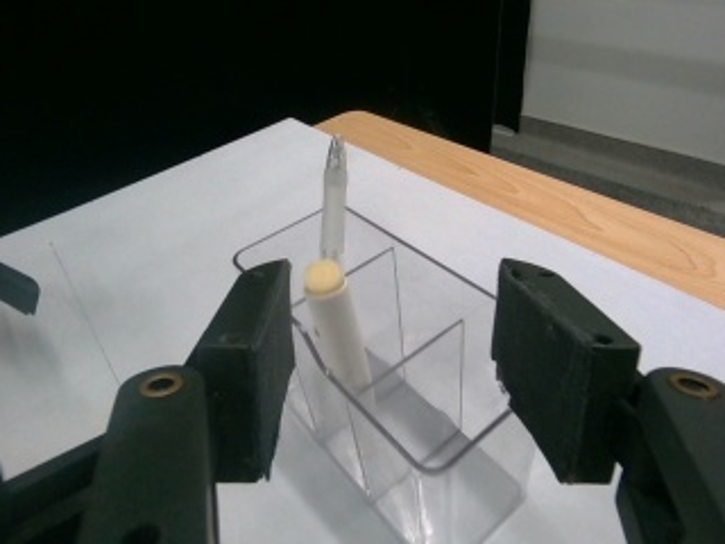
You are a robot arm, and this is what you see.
[request] The spot at pixel x=492, y=205 vs the spot at pixel x=651, y=48: is the first one nearer the camera?
[reply] Yes
[request] The spot at pixel x=692, y=209 vs the spot at pixel x=316, y=159: is the first one nearer the camera?
[reply] No
[request] From where this photo was taken, how far away is the spot at pixel x=168, y=130?
[reply] 1029 millimeters
[request] Judging from the image, how far is the spot at pixel x=168, y=130 from the spot at pixel x=316, y=159?
[reply] 661 millimeters
[request] camera to the spot at pixel x=180, y=105 distance pls
[reply] 1024 millimeters
